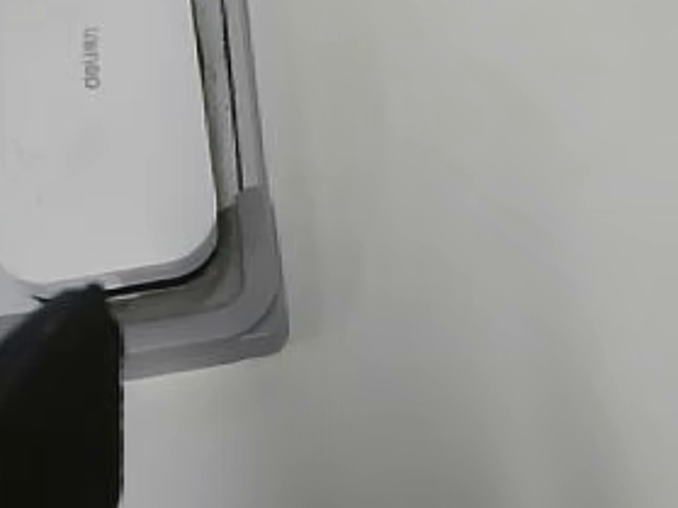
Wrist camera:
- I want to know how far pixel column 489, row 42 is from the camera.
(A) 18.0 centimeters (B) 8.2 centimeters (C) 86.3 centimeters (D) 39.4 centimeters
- (D) 39.4 centimeters
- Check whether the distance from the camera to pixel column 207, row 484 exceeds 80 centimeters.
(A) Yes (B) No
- (B) No
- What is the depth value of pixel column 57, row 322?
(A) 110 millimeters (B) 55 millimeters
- (A) 110 millimeters
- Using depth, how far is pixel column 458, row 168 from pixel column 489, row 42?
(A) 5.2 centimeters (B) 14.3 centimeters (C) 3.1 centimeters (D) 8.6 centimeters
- (A) 5.2 centimeters
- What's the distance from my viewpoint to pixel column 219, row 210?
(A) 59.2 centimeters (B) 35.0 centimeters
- (B) 35.0 centimeters
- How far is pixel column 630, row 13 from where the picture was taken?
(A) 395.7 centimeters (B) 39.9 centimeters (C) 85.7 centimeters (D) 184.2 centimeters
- (B) 39.9 centimeters
